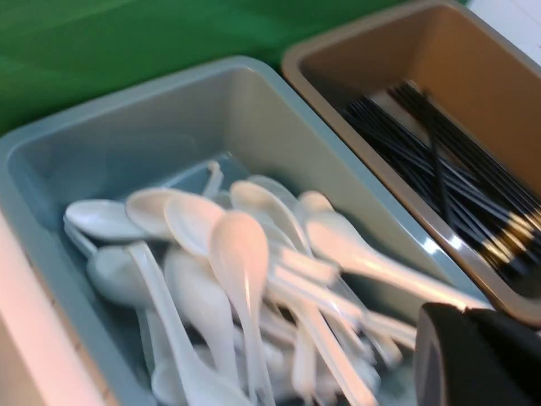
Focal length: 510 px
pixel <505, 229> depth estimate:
47.3 cm
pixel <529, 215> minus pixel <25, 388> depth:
15.1 cm
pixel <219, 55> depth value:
41.9 cm
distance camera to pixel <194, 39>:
39.4 cm
